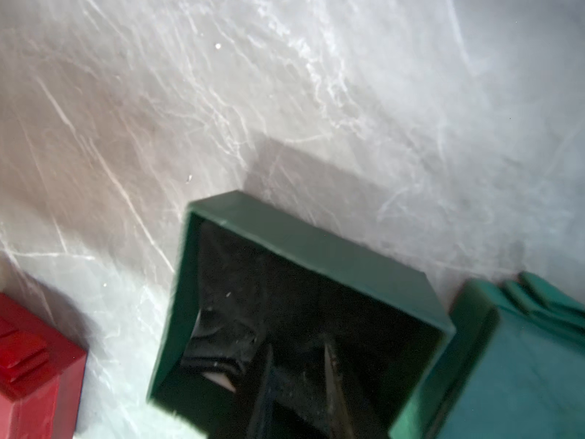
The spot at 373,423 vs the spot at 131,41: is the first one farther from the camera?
No.
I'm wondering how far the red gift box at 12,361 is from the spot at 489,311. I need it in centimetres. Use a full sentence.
Going straight from the spot at 489,311 to the red gift box at 12,361 covers 22.0 cm.
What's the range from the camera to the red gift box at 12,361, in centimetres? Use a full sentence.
Seen from the camera, the red gift box at 12,361 lies at a depth of 13.4 cm.
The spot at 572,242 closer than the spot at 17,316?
Yes.
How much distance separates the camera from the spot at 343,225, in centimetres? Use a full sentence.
The spot at 343,225 is at a depth of 9.9 cm.
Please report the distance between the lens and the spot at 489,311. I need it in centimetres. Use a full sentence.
The spot at 489,311 is at a depth of 7.5 cm.
